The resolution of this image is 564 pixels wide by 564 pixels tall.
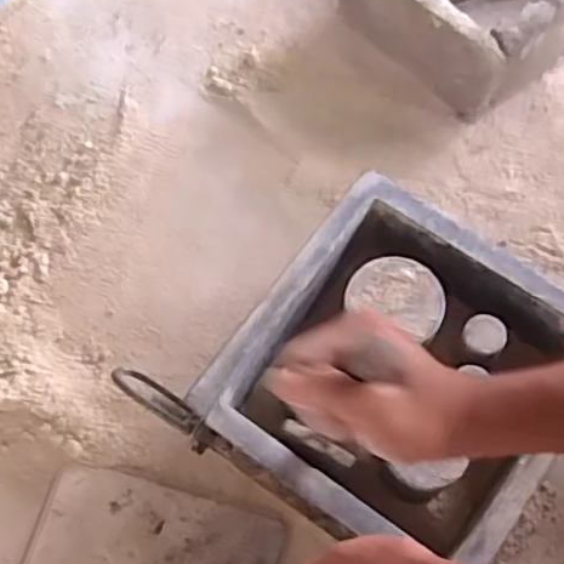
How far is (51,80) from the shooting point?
803 mm

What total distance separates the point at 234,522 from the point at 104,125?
16.84 inches

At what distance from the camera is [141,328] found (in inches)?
26.66

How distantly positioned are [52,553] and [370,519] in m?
0.287

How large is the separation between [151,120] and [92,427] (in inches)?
12.92

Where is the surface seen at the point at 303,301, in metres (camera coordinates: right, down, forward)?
(0.017, 0.016, 0.556)

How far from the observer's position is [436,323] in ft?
1.767

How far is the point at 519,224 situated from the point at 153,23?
44.9 centimetres

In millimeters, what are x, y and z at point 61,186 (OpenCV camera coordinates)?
(-222, -94, 742)

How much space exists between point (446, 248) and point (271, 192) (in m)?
0.223

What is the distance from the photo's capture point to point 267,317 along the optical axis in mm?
539

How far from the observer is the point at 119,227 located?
0.719m

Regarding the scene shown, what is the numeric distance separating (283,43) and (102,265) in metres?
0.315

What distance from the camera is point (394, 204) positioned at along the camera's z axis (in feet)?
1.893

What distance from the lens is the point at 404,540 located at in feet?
1.520

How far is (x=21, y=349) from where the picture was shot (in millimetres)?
657

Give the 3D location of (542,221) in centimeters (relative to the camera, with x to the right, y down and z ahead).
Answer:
(25.4, -5.7, 70.7)

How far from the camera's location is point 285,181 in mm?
735

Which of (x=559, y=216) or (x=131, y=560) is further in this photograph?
(x=559, y=216)

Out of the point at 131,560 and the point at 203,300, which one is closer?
the point at 131,560
